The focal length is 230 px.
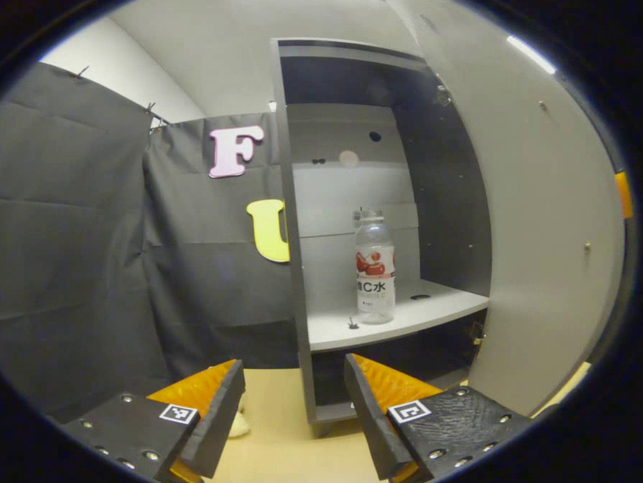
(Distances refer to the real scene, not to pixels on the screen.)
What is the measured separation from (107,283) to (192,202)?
54.1 centimetres

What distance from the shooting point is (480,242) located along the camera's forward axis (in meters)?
0.403

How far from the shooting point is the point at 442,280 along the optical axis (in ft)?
1.804

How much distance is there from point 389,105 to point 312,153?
0.339m

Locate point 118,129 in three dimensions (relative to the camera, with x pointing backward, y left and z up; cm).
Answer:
(-59.7, 87.8, 58.7)

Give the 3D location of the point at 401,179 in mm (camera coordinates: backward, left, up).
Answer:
(-633, -241, 204)

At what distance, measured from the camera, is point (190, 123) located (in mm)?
959

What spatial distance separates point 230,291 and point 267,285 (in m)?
0.161

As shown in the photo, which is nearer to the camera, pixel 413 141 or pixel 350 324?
pixel 350 324

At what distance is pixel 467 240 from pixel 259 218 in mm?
834

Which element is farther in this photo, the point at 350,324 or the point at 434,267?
the point at 434,267

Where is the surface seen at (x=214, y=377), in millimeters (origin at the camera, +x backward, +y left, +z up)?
(-106, 61, -96)

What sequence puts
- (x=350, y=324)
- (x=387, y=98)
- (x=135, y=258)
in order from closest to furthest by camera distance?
(x=350, y=324), (x=387, y=98), (x=135, y=258)

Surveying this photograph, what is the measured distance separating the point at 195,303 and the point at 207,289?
0.093 m

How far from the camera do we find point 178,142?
2.977 feet

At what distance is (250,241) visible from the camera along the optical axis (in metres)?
0.937

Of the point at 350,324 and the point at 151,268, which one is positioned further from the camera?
the point at 151,268

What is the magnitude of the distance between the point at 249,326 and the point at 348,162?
0.822m

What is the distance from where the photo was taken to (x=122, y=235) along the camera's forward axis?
654 mm

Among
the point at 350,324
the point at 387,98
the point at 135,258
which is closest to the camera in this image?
the point at 350,324

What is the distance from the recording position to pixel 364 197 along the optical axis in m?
0.621

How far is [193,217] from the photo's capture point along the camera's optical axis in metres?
0.868

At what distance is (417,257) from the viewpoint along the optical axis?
2.140ft
